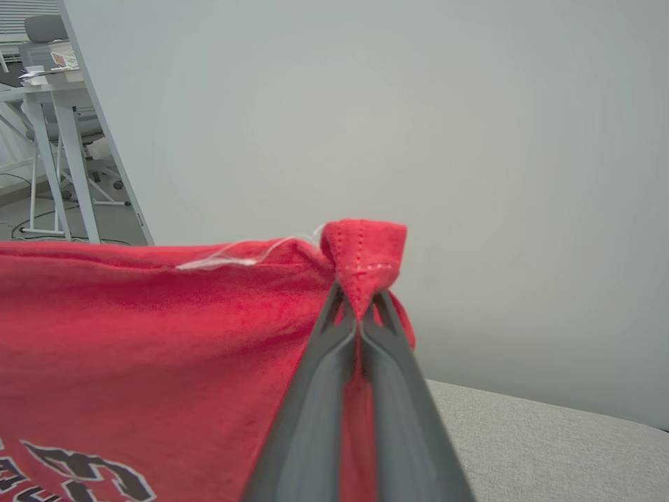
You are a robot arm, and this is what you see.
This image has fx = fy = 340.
From this vantage point, how far off is the spot at [599, 322] in mm?
498
If I'm looking through this camera, how far away is the spot at [355, 67] in mm?
477
Distance from camera to the spot at [554, 316] minus distance to the spot at [658, 102]: what is it in mm?
175
